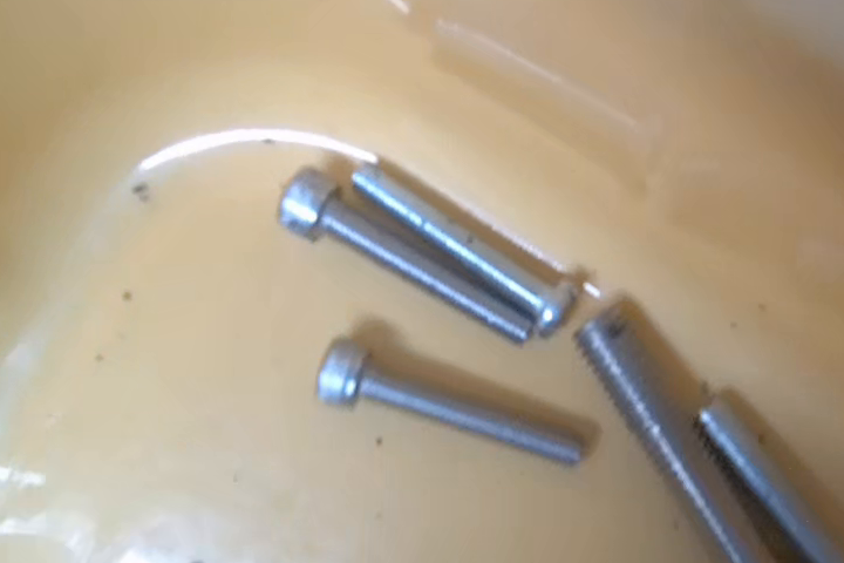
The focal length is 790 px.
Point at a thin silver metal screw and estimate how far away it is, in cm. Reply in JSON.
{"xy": [538, 290], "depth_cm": 10.3}
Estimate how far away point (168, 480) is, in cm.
11.0
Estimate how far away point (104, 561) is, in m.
0.11
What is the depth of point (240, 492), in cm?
11.0
